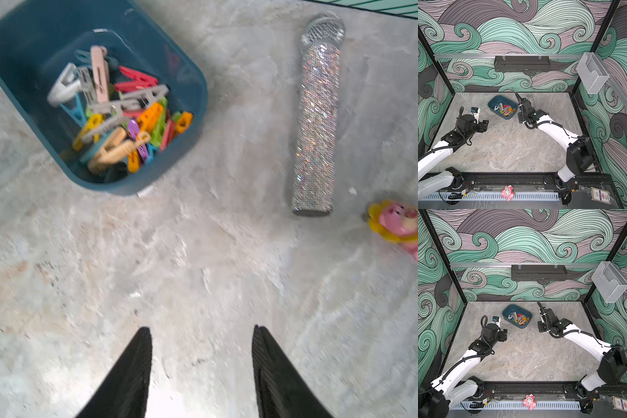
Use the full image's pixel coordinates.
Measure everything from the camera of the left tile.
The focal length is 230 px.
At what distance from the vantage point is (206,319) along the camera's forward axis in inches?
10.05

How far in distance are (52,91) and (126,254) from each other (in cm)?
21.6

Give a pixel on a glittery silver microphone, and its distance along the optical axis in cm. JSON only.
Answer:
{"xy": [315, 119], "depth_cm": 26.7}

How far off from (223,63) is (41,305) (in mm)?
357

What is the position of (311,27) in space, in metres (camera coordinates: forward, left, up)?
(0.282, -0.119, 0.199)

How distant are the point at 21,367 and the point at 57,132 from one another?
24.7 cm

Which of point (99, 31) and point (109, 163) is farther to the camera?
point (99, 31)

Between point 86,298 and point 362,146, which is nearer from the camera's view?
point 86,298

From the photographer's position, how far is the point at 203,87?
0.239 metres

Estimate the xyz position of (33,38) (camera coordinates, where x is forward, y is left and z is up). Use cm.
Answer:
(28.6, 22.6, 20.4)

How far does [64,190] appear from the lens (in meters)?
0.276

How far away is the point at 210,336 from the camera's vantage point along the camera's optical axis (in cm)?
25.2

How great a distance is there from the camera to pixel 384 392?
249mm

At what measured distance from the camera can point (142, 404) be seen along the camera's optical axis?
0.082 meters

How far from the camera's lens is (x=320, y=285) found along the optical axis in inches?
10.53

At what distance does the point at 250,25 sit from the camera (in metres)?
0.332

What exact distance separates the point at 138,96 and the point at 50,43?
0.487 feet
